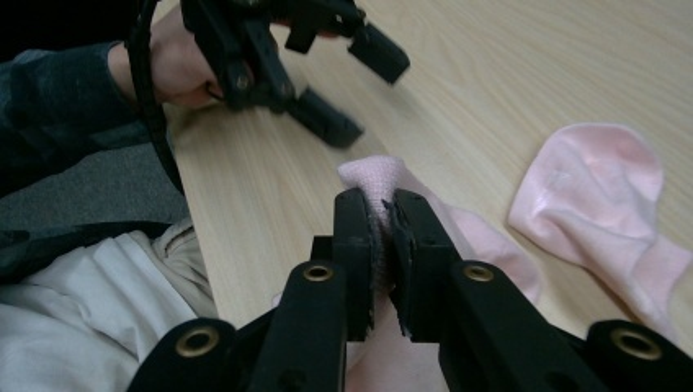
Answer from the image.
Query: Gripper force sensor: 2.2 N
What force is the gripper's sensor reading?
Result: 2.2 N
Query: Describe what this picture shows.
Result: A black gripper holds a piece of pink fabric that looks like a sock over a light wooden table, with another pink sock to the right and a person's hand with a second black gripper at the upper left.
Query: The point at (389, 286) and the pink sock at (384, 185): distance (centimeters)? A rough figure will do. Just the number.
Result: 3
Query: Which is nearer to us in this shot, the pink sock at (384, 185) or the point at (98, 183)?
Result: pink sock at (384, 185)
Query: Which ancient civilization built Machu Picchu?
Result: Machu Picchu was built by the Inca.
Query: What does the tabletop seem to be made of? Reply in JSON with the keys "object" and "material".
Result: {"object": "tabletop", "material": "wood or wood-look laminate"}
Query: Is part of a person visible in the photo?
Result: Yes, a person's hand and arm can be seen.
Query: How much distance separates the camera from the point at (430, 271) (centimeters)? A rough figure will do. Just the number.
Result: 8
